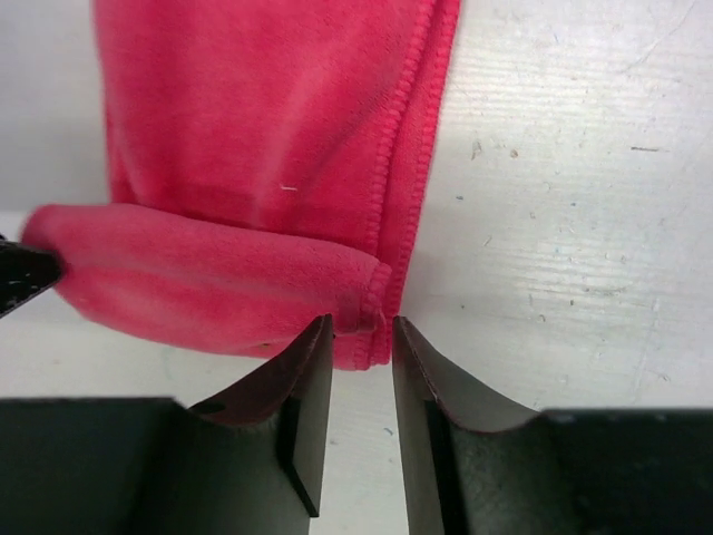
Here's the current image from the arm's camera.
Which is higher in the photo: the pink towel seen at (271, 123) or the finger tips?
The pink towel seen at (271, 123) is higher in the photo.
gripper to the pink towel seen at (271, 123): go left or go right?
From what I can see, left.
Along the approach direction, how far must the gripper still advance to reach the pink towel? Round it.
Estimated 3 in.
